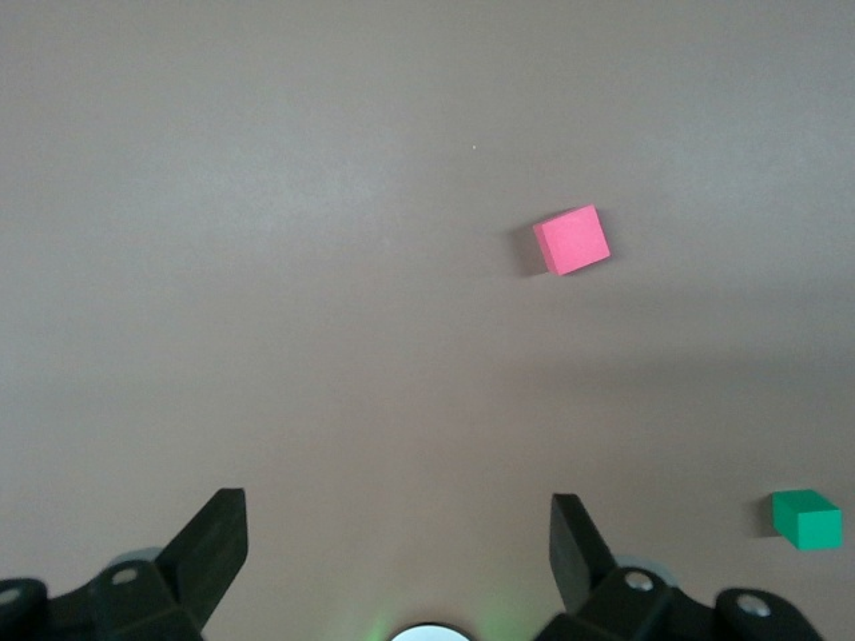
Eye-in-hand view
Q: For a narrow frame that holds only half the photo, left or right, which half should go in so the pink cube near x=571, y=239 is excluded?
A: left
B: right
A: A: left
Q: If someone viewed this photo upside down, would the green cube near x=806, y=517 look higher than the pink cube near x=571, y=239 to them?
A: no
B: yes
A: B: yes
Q: Suppose this picture is shown in a mirrored, selfie-style preview. Does the green cube near x=806, y=517 appear on the right or left side of the pink cube near x=571, y=239?
A: left
B: right
A: A: left
